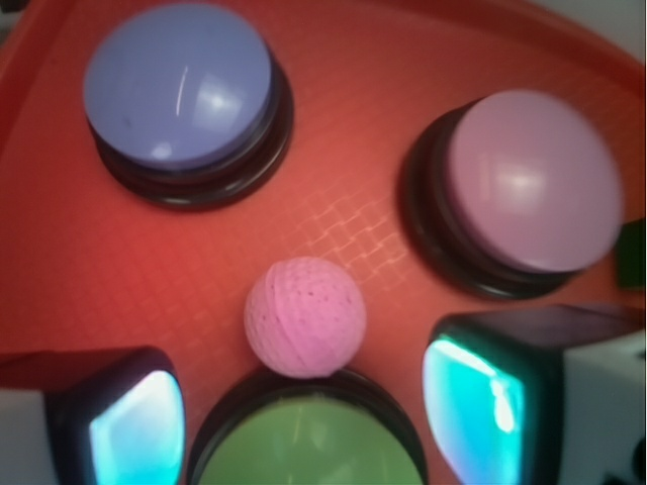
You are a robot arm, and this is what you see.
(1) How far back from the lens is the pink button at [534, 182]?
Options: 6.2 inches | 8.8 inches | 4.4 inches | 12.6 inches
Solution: 4.4 inches
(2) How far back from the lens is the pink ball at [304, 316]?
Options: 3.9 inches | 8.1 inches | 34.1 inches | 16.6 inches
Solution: 3.9 inches
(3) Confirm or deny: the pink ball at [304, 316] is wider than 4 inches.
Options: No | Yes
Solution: No
